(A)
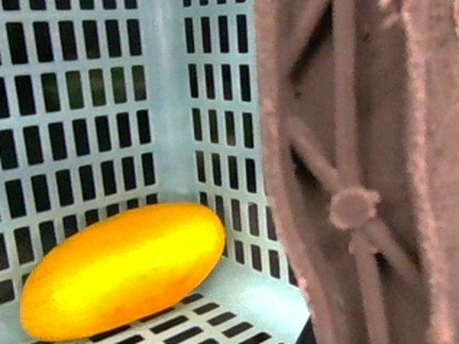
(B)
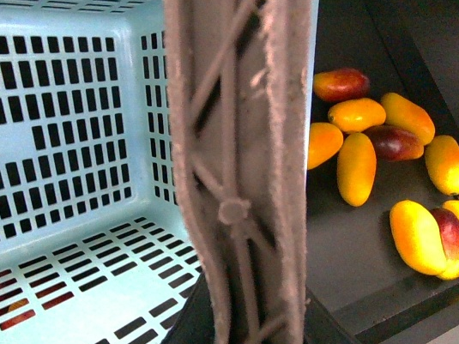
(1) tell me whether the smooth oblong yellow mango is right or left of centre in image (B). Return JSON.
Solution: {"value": "right"}
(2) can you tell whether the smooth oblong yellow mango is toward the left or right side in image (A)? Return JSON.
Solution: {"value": "left"}
